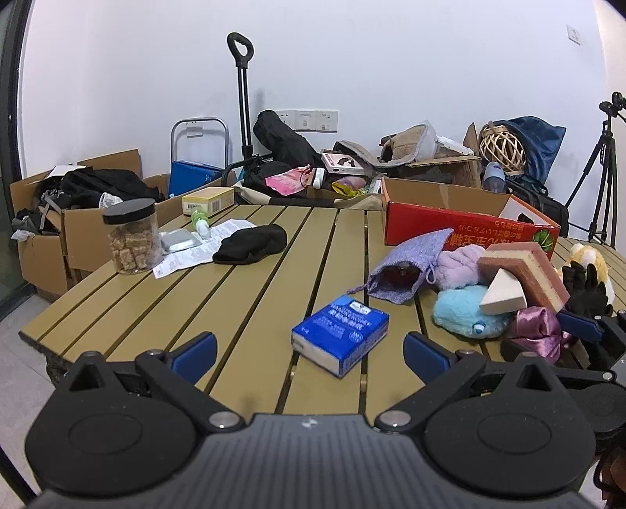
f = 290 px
If I'm looking through this camera, how far away is the black cloth?
[a] 25.4 cm [b] 68.5 cm [c] 112.5 cm [d] 41.7 cm
[d]
depth of the slatted table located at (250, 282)
[a] 36.4 cm [b] 20.1 cm
[a]
Nearer to camera: the hand trolley, or the red cardboard box?
[a] the red cardboard box [b] the hand trolley
[a]
The blue tissue pack — depth?
[a] 13.6 cm [b] 23.0 cm
[b]
Please, the length of the black cloth?
[a] 16.2 cm [b] 11.0 cm
[b]
